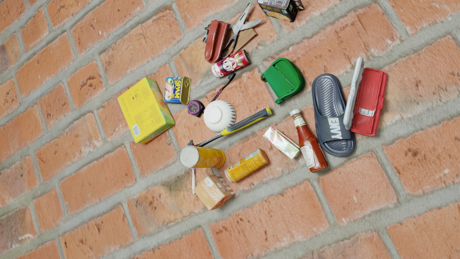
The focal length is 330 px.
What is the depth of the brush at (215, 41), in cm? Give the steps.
Opposite edges: (219, 21), (207, 61)
Real size across the view ≈ 14.9 cm
Size in the image = √((219 - 207)² + (61 - 21)²) = 42 px
Depth = focal length × real size / size in the image = 330 × 14.9 / 42 = 117.1 cm
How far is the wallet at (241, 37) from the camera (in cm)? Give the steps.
Opposite edges: (221, 55), (253, 28)
Real size across the view ≈ 14.8 cm
Size in the image = √((253 - 221)² + (55 - 28)²) = 42 px
Depth = focal length × real size / size in the image = 330 × 14.8 / 42 = 116.3 cm
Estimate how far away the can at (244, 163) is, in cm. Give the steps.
Opposite edges: (226, 178), (266, 154)
Real size across the view ≈ 15.5 cm
Size in the image = √((266 - 226)² + (178 - 154)²) = 47 px
Depth = focal length × real size / size in the image = 330 × 15.5 / 47 = 108.8 cm
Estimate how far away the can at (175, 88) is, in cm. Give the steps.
Opposite edges: (164, 90), (190, 90)
Real size across the view ≈ 9.8 cm
Size in the image = 190 - 164 = 26 px
Depth = focal length × real size / size in the image = 330 × 9.8 / 26 = 124.4 cm
